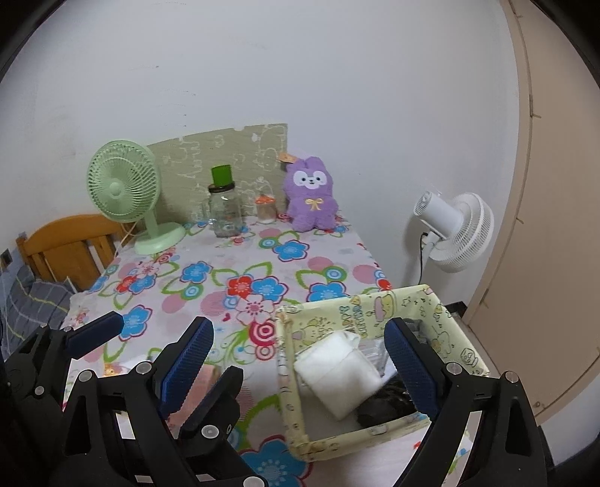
Prompt: Relative to the white cloth seen at x=336, y=371, how far left/right, up/down and forward/back is the green lid seen at x=221, y=173, using the camera's directions? [centimetres] Round it.
Response: left 23, up 33, forward 30

Prompt: From the camera's point of view, does the purple plush rabbit seen at x=309, y=183 need to move closer or farther to get to the green desk fan seen at x=123, y=176?
Response: closer

Prompt: Which way along the image's horizontal axis does the green desk fan seen at x=123, y=176 need to go to meet the purple plush rabbit seen at x=309, y=183? Reply with left or right.
Response: right

Prompt: Is the purple plush rabbit seen at x=309, y=183 over 6 cm across?
Response: yes

